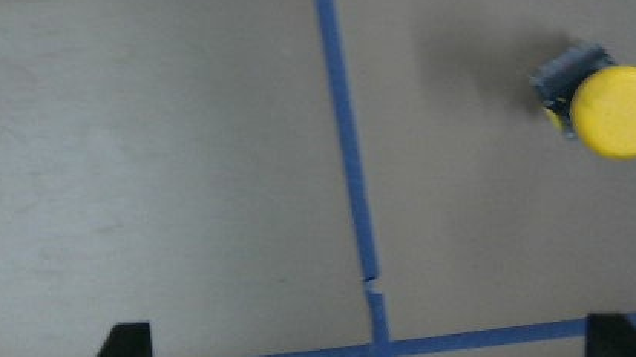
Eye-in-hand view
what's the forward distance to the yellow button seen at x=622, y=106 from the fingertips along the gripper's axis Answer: 132 mm.
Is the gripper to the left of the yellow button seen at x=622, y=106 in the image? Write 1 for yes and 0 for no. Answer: 1
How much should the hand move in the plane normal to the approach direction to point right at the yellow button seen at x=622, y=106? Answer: 113 mm right / 31 mm up.
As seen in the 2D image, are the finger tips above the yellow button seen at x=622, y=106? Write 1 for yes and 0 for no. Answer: 0.
